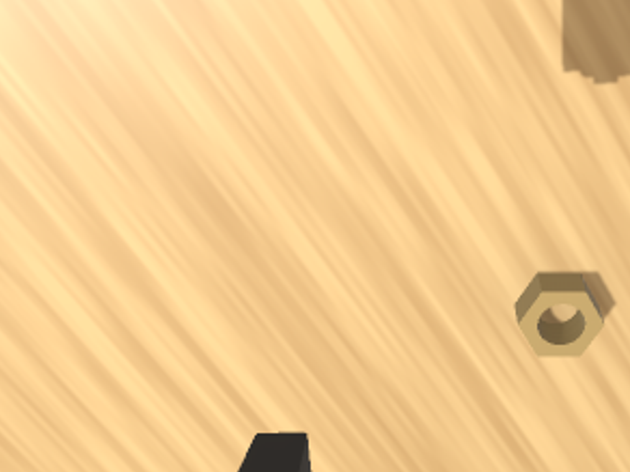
Depth of the spot at (x=372, y=365) from the viewer? Answer: Approximately 26.6 cm.
Where along the depth axis is the spot at (x=339, y=335), counting from the camera? Answer: Around 26.3 cm.
Based on this photo, what's the distance between the spot at (x=55, y=39) and the nut @ (x=557, y=332)? Answer: ~14.2 cm
For this image, is the nut @ (x=557, y=332) less than 16 cm away from the camera? Answer: no
